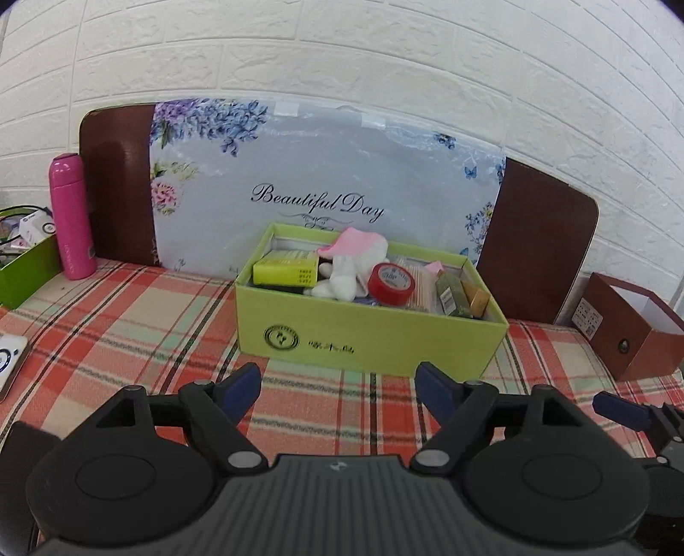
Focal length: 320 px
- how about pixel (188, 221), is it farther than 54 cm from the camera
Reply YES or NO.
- NO
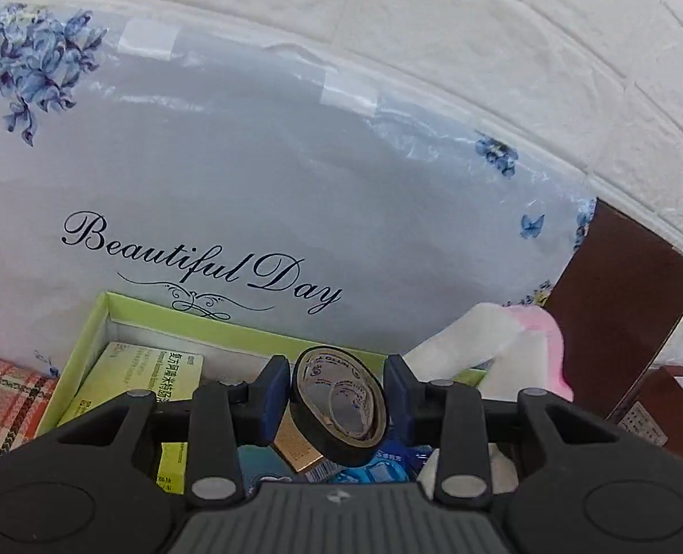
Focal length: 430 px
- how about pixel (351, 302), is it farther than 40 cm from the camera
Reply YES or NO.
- NO
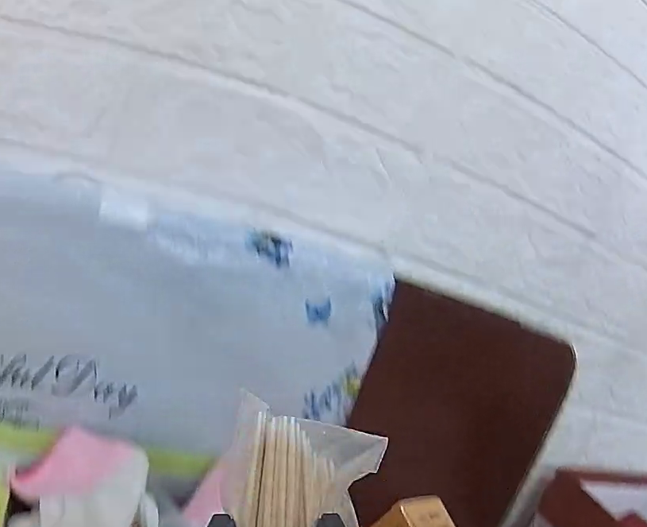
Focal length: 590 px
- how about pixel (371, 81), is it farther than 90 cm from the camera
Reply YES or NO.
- NO
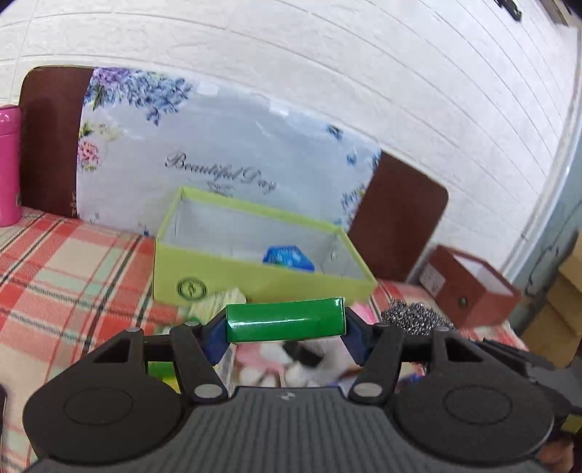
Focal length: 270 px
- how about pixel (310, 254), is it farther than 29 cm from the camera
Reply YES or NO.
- YES
